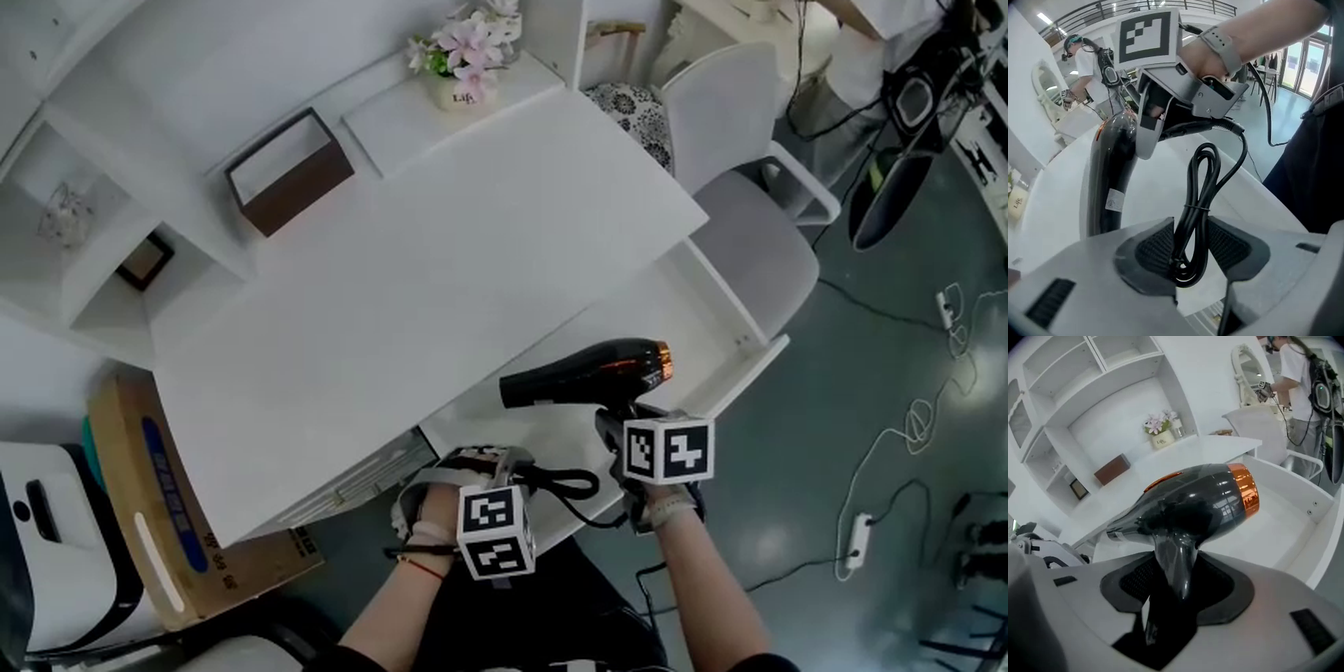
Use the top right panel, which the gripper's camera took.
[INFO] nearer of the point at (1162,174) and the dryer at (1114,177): the dryer at (1114,177)
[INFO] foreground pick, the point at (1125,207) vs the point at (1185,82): the point at (1185,82)
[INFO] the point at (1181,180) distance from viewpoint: 27.6 centimeters
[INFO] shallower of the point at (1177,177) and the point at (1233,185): the point at (1233,185)
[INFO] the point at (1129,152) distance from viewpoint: 15.2 centimeters
